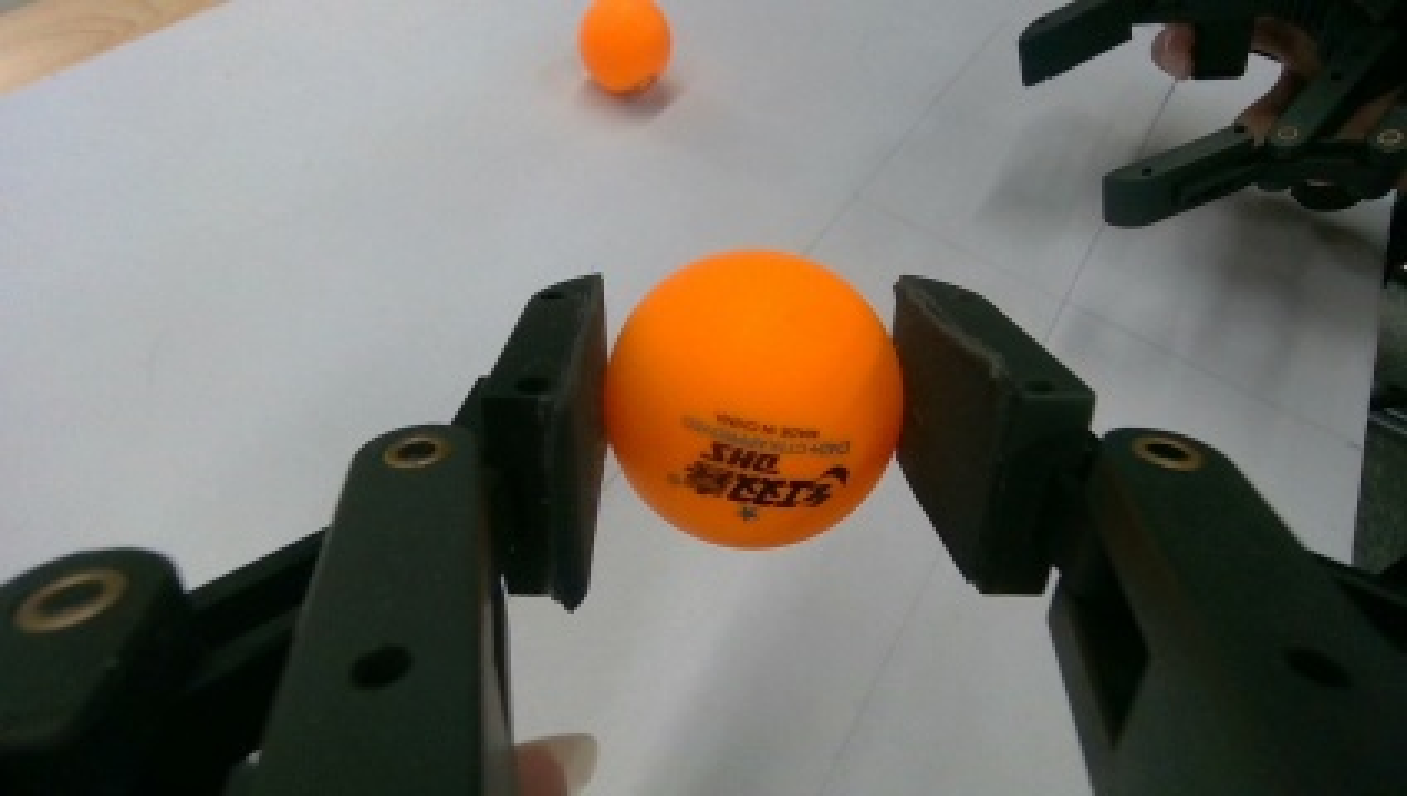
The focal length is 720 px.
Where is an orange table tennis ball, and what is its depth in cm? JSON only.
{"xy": [622, 38], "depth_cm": 29.5}
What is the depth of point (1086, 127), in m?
0.347
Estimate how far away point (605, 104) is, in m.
0.318
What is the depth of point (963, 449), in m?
0.083
